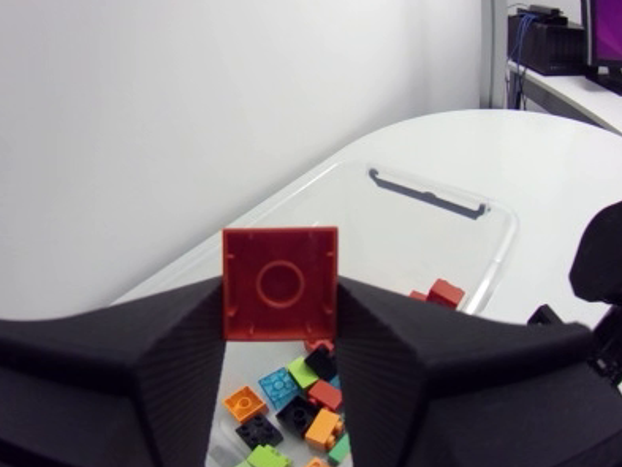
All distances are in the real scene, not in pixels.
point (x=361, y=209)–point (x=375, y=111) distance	0.54 m
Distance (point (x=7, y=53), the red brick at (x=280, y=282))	0.41 m
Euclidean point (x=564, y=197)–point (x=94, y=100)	0.75 m
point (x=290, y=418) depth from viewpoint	0.31 m
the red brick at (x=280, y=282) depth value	0.10 m
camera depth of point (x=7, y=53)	0.25 m
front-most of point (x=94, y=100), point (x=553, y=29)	Point (x=94, y=100)
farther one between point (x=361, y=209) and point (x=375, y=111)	Point (x=375, y=111)
